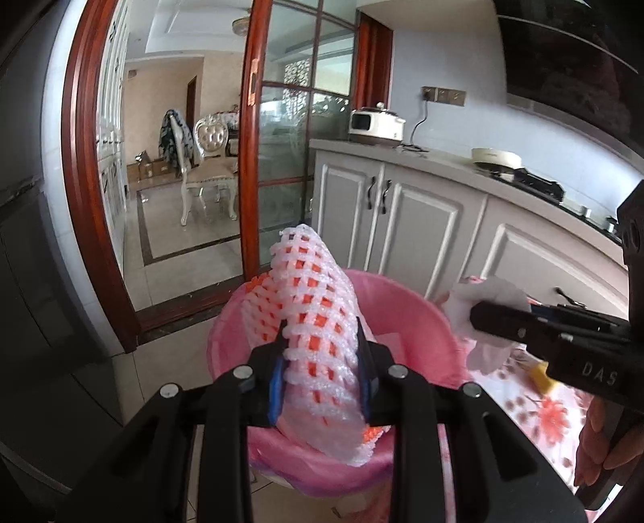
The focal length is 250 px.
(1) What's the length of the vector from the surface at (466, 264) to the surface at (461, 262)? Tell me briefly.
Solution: From the surface at (466, 264) to the surface at (461, 262) it is 0.7 inches.
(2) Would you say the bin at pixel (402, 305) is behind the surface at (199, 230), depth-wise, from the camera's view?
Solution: no
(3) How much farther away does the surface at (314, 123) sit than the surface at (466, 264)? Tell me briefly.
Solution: The depth of the surface at (314, 123) exceeds that of the surface at (466, 264) by 19.4 inches.
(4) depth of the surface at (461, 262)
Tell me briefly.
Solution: The surface at (461, 262) lies at roughly 27.4 inches from the camera.
